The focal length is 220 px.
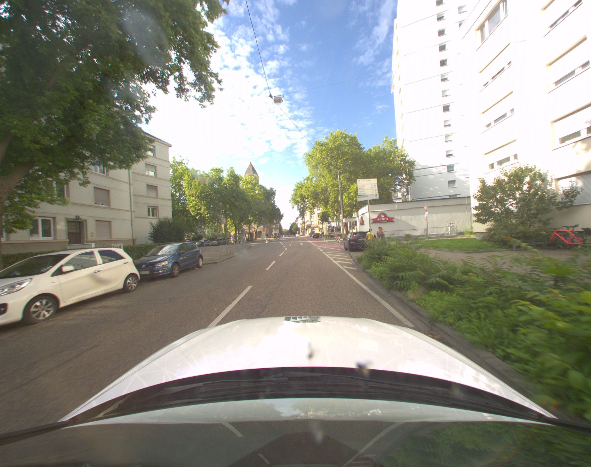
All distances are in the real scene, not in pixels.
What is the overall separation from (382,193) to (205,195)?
105 feet

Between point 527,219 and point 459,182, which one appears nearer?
point 527,219

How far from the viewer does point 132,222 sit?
2439 cm

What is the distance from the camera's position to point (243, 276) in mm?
8267

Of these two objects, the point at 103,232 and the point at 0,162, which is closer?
the point at 0,162

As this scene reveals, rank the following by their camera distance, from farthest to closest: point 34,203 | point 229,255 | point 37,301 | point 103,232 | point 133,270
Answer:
point 103,232 > point 229,255 > point 34,203 > point 133,270 > point 37,301

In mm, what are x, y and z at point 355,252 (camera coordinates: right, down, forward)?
(3764, 1344, 14907)

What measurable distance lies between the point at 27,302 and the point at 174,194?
5715 cm

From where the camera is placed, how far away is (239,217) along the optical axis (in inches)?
2004

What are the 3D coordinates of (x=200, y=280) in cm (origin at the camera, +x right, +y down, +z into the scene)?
(-361, 172, 805)

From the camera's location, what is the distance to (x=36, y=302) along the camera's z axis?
4527mm

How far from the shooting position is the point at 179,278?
8869 millimetres

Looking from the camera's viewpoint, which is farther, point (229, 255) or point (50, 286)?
point (229, 255)

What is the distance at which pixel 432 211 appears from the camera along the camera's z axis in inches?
1033

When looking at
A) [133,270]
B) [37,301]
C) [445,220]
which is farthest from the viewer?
[445,220]

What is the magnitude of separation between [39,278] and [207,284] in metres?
3.57

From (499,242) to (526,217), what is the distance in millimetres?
1952

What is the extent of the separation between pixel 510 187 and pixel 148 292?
1677 centimetres

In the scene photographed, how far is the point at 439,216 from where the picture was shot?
26149 mm

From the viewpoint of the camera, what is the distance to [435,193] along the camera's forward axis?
134ft

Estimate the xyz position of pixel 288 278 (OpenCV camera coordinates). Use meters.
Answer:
(-0.40, 1.55, 7.57)

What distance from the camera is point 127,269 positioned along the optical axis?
270 inches

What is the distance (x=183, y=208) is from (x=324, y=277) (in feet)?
183
